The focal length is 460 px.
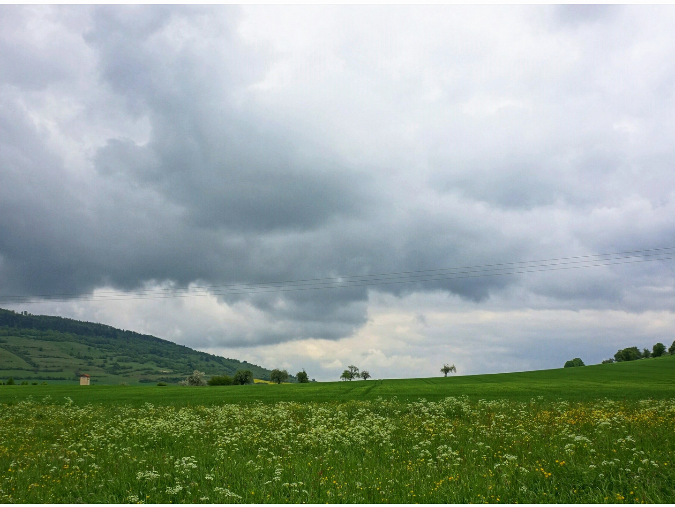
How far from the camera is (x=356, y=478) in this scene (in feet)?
37.2

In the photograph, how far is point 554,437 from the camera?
15.2 meters

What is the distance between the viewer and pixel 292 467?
40.7ft

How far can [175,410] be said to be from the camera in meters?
30.1

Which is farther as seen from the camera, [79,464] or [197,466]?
[79,464]

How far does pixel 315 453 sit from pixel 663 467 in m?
9.24

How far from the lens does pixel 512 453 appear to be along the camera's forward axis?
1339cm

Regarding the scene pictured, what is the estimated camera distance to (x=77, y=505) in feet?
32.5

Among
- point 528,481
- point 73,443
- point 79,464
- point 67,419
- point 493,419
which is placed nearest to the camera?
point 528,481

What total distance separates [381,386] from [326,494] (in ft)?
192

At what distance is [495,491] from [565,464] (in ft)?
8.06

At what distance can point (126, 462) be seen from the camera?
45.2ft

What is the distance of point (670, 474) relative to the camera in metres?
9.99

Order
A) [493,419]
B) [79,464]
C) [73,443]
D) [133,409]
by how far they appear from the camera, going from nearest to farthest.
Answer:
[79,464] → [73,443] → [493,419] → [133,409]

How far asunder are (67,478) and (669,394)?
142 feet

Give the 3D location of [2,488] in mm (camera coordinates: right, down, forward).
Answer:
(-8509, 5998, 11488)

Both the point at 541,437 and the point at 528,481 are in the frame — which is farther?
the point at 541,437

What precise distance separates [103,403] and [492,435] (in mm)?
36265

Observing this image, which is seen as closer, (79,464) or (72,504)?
(72,504)

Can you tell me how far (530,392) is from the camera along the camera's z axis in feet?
141

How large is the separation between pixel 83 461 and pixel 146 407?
842 inches

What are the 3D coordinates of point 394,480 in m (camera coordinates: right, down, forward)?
(1.36, 5.41, 10.85)

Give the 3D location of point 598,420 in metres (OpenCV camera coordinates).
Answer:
(10.27, 6.60, 18.10)
